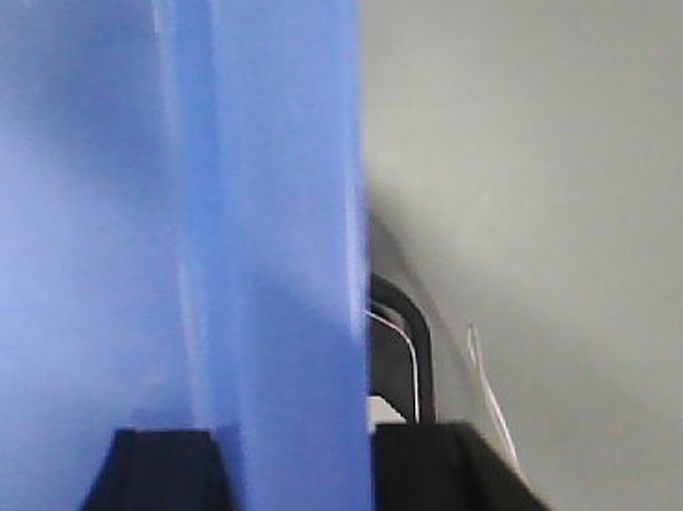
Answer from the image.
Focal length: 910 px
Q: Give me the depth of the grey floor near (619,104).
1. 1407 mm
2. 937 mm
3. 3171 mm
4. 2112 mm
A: 2. 937 mm
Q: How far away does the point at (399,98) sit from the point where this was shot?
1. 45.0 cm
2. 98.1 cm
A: 2. 98.1 cm
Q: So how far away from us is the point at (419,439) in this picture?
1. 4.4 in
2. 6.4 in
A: 1. 4.4 in
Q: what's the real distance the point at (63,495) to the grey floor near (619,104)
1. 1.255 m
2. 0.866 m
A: 2. 0.866 m
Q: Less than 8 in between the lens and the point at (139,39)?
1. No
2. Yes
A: 2. Yes
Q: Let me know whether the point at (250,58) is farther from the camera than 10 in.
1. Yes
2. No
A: 2. No
